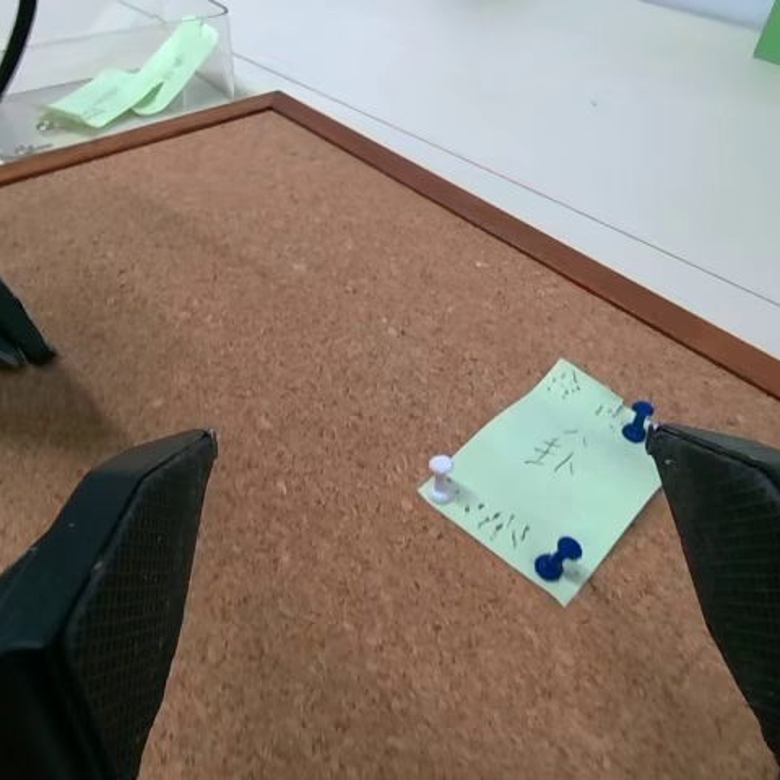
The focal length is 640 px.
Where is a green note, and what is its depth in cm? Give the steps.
Pixel: (546, 480)
Edges: (489, 423), (625, 529)
Size in pixels = sqrt((625 - 489)^2 + (529 - 423)^2) = 172 px
Actual size ≈ 4.9 cm
Depth = focal length * actual size / size in pixels = 640 * 4.9 / 172 = 18.2 cm
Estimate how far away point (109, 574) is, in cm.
6.4
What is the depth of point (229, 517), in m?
0.17
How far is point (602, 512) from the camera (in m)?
0.18
